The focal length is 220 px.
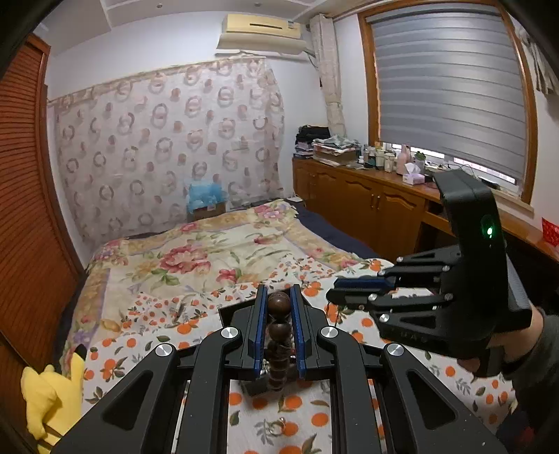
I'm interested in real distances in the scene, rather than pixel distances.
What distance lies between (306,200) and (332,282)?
195.7 cm

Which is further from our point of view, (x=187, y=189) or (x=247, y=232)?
(x=187, y=189)

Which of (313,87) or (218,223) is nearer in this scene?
(218,223)

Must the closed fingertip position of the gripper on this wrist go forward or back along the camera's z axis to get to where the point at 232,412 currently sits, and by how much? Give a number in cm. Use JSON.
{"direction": "forward", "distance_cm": 7.4}

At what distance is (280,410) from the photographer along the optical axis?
0.683 feet

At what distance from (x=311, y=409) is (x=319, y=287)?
23.7cm

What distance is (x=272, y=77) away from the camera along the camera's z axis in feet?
5.735

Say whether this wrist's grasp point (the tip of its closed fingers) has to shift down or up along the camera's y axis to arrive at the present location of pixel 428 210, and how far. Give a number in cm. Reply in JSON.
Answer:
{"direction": "up", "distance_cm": 20.6}

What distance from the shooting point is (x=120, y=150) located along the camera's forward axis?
1.405 m

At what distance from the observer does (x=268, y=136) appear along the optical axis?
1.999 m

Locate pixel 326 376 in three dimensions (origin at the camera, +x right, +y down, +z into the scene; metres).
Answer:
(0.018, 0.053, 0.068)

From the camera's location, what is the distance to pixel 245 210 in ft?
4.908

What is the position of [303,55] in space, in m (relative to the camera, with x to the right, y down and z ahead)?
(0.270, -2.048, 1.758)

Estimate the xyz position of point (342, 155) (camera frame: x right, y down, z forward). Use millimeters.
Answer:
(537, -694, 1672)

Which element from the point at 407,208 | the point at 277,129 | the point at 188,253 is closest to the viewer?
the point at 188,253

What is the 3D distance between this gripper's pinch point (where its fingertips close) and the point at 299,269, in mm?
673

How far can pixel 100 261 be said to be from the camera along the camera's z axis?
0.932 meters

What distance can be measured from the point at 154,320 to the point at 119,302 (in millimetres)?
246

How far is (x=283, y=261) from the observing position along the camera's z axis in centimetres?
85.6

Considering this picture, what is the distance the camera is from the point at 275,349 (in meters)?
0.116

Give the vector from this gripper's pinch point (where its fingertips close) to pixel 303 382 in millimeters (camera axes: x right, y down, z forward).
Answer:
(34, 163, 113)

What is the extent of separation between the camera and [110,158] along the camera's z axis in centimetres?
138.2

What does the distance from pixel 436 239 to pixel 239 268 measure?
4.658ft

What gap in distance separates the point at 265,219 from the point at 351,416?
1.375 meters

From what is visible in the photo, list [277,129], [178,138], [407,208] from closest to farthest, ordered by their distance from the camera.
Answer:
[407,208] < [178,138] < [277,129]

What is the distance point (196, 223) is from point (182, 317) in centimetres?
82.8
